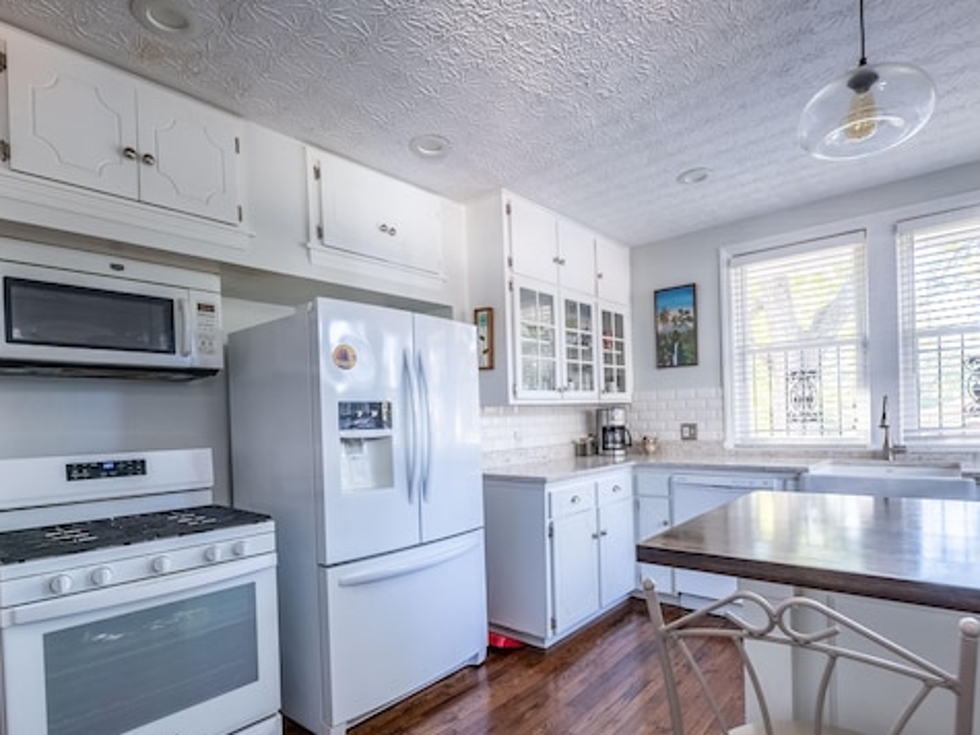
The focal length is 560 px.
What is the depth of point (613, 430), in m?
4.023
